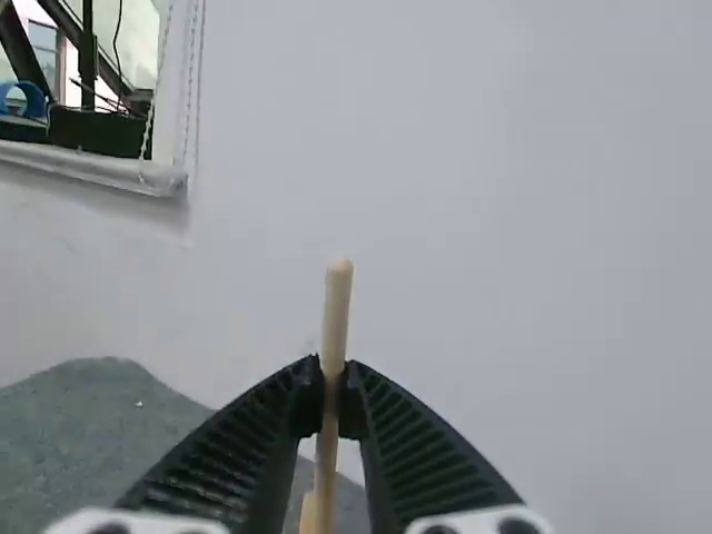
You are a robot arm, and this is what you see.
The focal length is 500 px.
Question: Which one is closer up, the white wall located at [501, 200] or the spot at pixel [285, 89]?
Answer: Looks like the white wall located at [501, 200].

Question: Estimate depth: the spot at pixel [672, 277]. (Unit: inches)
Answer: 12.7 in or so.

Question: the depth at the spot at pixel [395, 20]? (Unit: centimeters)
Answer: 39.0 cm, roughly.

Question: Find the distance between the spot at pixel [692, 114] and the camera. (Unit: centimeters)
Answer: It's 30.7 cm away.

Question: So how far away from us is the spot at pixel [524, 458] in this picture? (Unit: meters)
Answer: I'd say 0.381 m.

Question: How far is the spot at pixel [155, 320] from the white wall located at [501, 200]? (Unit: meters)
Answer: Roughly 0.403 m in a straight line.

